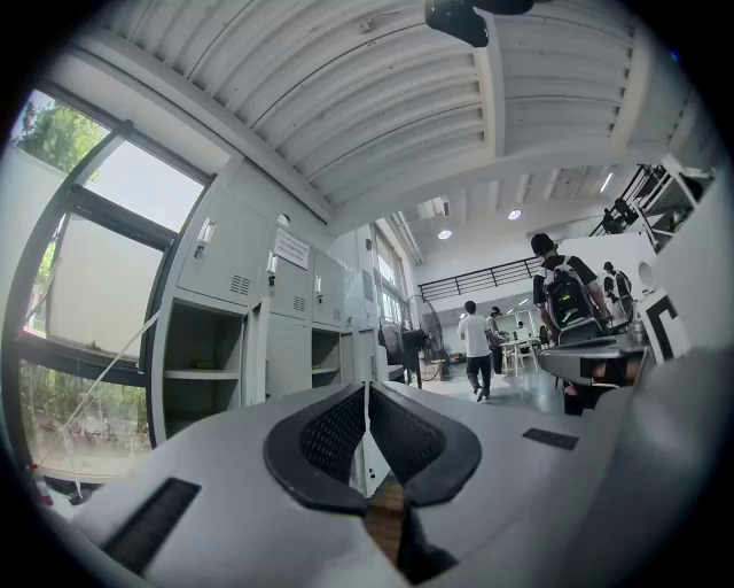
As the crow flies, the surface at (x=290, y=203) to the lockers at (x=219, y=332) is 4.3 ft.
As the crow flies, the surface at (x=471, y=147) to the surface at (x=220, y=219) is 6.7 ft.
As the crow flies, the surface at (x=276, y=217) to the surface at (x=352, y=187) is 3.0 ft.
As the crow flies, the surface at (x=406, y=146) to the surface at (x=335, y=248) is 4.3 ft.
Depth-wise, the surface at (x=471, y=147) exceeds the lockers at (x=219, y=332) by 1.7 ft.
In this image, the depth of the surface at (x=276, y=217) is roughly 4.2 ft.
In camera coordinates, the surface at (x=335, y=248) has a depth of 6.6 ft.
